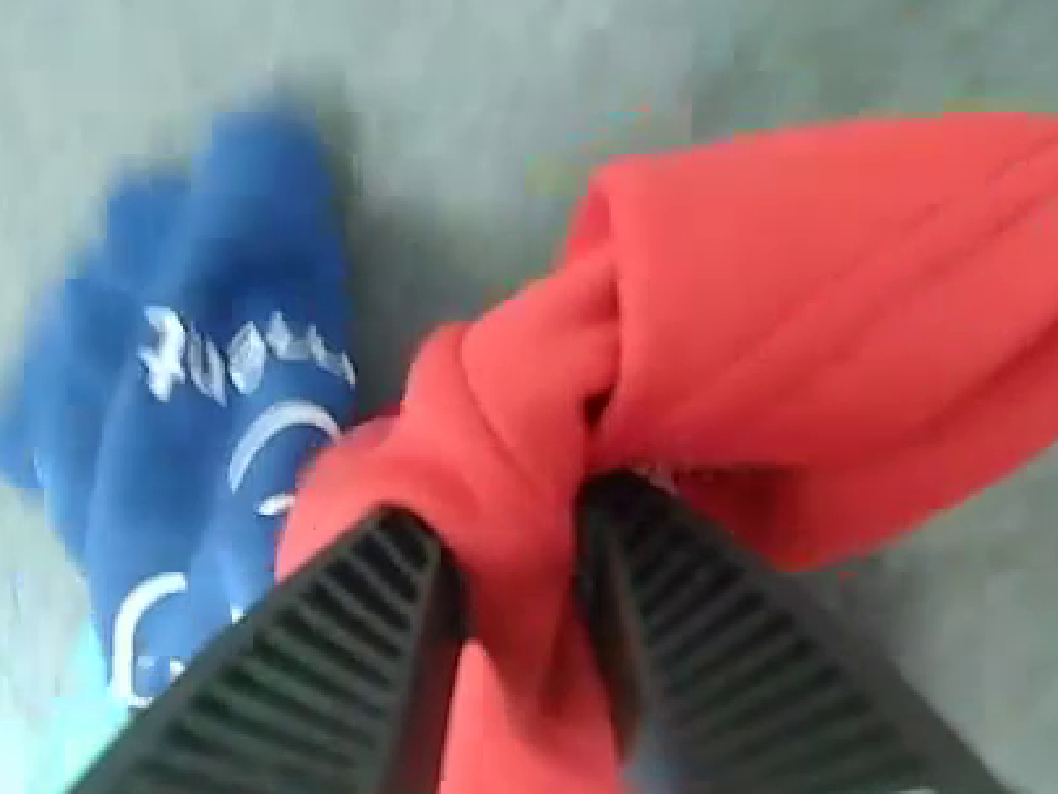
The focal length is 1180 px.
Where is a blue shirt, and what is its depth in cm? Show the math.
Pixel: (205, 387)
Endpoints: (82, 572), (326, 143)
Span in pixels = sqrt((326 - 82)^2 + (572 - 143)^2) = 494 px
Actual span ≈ 13.4 cm
Depth = focal length * actual span / span in pixels = 1180 * 13.4 / 494 = 32.0 cm
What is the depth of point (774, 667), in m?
0.096
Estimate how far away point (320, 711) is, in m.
0.091
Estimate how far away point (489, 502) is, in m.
0.122
